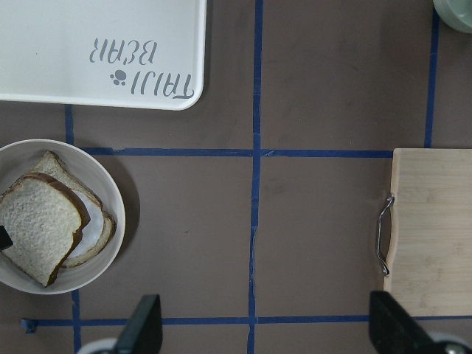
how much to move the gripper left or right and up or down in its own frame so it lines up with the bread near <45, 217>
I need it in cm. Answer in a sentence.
It's 25.9 cm to the left and 2.5 cm down in the gripper's frame.
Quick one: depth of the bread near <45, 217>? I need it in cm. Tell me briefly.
Looks like 43.9 cm.
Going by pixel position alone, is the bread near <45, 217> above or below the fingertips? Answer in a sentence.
The bread near <45, 217> appears above the fingertips in the shot.
